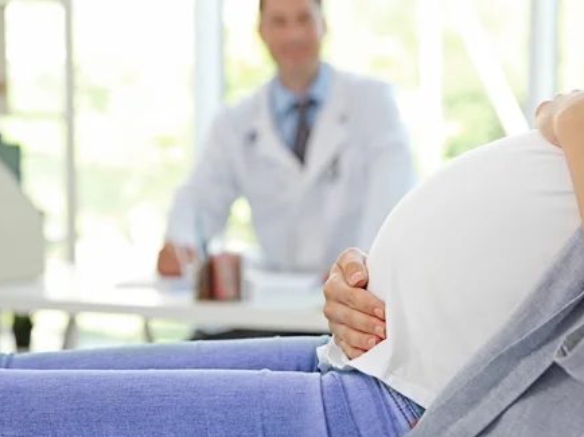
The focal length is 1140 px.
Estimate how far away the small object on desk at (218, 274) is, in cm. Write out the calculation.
Edges: (222, 252), (222, 301)
Physical size ≈ 10.9 cm
Size in the image = 301 − 252 = 49 px
Distance = focal length × physical size / size in the image = 1140 × 10.9 / 49 = 253.6 cm
